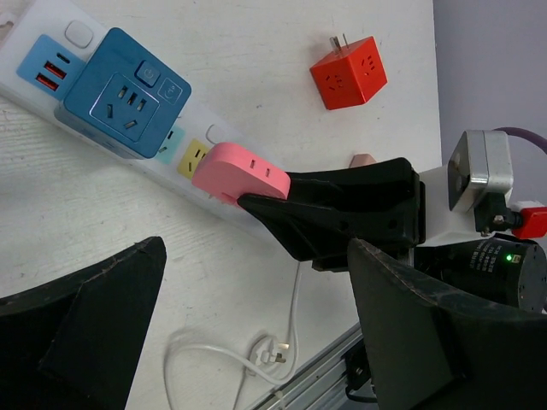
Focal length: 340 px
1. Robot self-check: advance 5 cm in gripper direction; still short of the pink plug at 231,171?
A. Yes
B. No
A.
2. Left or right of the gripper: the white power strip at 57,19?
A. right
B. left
B.
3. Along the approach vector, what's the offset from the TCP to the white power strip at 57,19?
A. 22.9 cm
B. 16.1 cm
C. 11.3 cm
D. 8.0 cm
B.
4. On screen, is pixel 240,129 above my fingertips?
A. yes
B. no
A.
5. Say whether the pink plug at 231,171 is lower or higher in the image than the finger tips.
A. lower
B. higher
B.
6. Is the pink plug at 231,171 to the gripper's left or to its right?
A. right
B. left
B.
